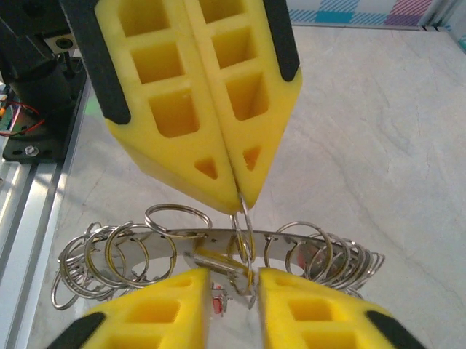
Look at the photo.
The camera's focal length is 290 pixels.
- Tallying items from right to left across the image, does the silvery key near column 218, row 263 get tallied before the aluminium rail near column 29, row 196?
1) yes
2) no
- 1
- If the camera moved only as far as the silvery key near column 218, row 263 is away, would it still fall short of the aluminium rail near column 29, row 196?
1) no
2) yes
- 2
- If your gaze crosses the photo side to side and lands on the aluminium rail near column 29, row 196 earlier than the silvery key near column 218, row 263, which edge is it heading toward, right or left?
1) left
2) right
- 2
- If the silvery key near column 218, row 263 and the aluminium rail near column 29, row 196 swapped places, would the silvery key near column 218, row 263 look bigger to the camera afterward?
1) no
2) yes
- 1
